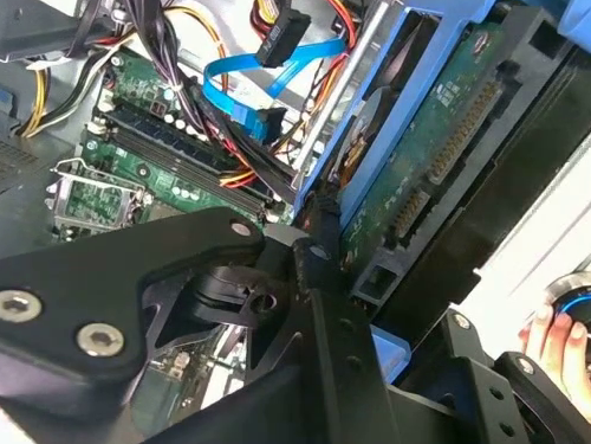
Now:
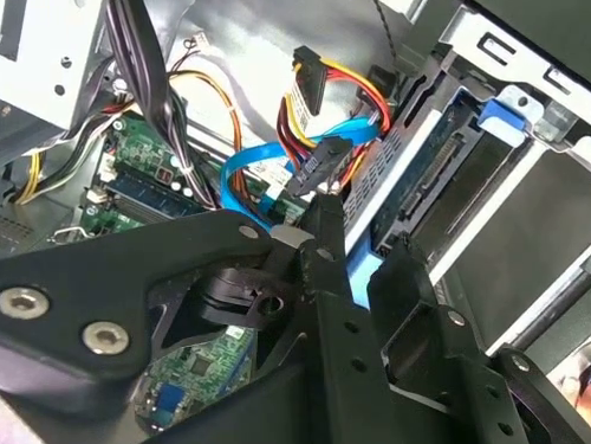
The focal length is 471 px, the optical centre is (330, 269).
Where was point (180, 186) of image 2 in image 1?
[172, 118]
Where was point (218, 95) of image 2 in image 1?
[206, 31]
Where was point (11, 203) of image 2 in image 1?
[17, 135]
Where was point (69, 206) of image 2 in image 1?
[70, 143]
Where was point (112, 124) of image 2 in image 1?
[110, 60]
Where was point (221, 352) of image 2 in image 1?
hidden
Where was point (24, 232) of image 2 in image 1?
[29, 159]
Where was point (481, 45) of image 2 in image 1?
out of view
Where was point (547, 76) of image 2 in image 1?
out of view
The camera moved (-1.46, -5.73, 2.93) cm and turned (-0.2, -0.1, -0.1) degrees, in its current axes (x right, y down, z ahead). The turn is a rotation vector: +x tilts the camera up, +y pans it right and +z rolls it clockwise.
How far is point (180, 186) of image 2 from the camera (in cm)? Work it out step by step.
Same point in image 1: (172, 118)
Lens distortion: small
Corrected for the turn = (172, 118) rotated by (0.2, 0.1, 0.1) degrees = (173, 116)
Shift in y = 116 - 186 = -70 px
Pixels from centre = 116 - 269 = -153 px
Depth = (focal length × move down - pixels from centre × move ahead) / shift = (471 × (-5.73) - (-153) × 2.93) / (-70) = (-2698.83 - (-448.29)) / (-70) = -2250.54 / (-70) = 32.2 cm
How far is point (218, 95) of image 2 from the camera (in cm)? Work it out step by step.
Same point in image 1: (206, 31)
Lens distortion: small
Corrected for the turn = (206, 31) rotated by (0.2, 0.1, 0.1) degrees = (207, 29)
Shift in y = 29 - 95 = -66 px
Pixels from centre = 29 - 269 = -240 px
Depth = (focal length × move down - pixels from centre × move ahead) / shift = (471 × (-5.73) - (-240) × 2.93) / (-66) = (-2698.83 - (-703.2)) / (-66) = -1995.63 / (-66) = 30.2 cm
